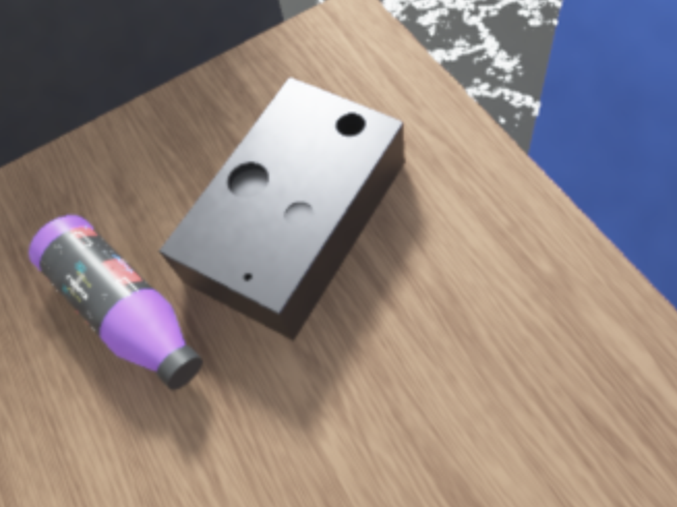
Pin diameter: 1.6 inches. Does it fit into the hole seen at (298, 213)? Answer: no
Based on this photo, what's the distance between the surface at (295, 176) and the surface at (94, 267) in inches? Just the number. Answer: 6.4
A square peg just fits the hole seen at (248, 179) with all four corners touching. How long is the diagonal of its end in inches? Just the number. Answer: 1.3
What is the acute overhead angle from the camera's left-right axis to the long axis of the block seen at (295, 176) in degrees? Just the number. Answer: 60
